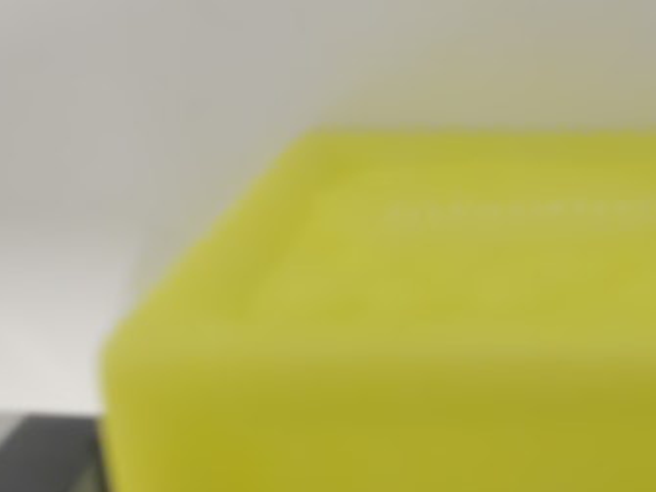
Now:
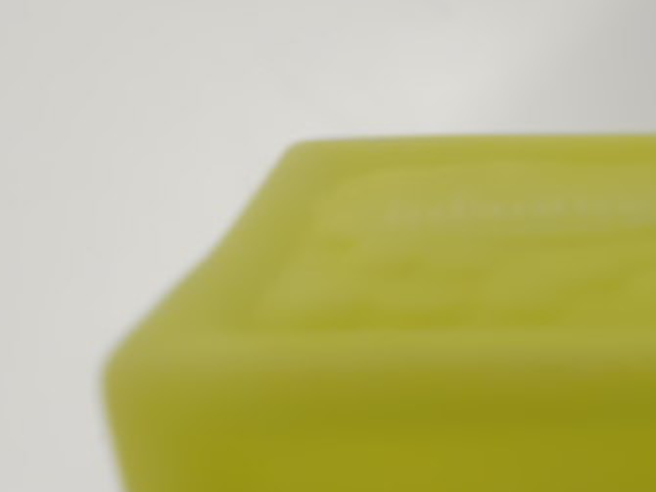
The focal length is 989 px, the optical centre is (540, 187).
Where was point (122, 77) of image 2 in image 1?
out of view
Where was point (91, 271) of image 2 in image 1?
out of view
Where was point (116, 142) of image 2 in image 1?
out of view
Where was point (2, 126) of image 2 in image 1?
out of view
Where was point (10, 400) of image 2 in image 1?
out of view
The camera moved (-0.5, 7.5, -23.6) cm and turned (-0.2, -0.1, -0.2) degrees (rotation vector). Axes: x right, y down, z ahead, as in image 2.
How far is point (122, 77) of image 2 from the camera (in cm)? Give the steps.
In image 1: out of view, so can't triangulate
Depth ≈ 36.6 cm
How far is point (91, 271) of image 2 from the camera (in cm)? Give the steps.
In image 1: out of view, so can't triangulate
Depth ≈ 39.0 cm
